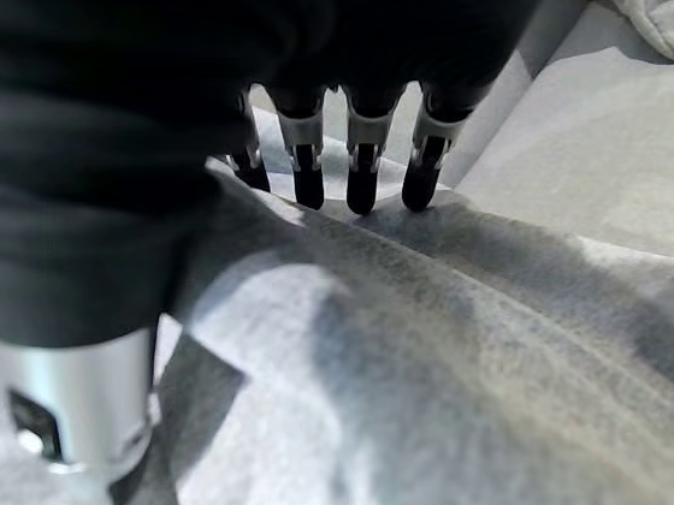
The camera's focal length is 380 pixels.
Q: From the camera, how far is the surface at 134,368, in cm?
A: It's roughly 6.0 cm from the lens.
Q: Tell me the distance from the viewpoint to the surface at 465,355. Measure in cm.
A: It's roughly 6.3 cm from the lens.
Q: When you look at this picture and think about how far things are from the camera, which would you say is nearer, the surface at 0,400 or the surface at 402,432?
A: The surface at 402,432 is the nearer one.
Q: What depth would a depth sensor at the camera report for the surface at 83,479, in cm?
A: That's 6.3 cm.
Q: Can you measure the surface at 465,355 to the surface at 0,400, in cm?
A: 9.1 cm
Q: What is the distance between the surface at 479,33 and the surface at 134,368, measured point to point, in cm?
A: Somewhere around 8.3 cm.
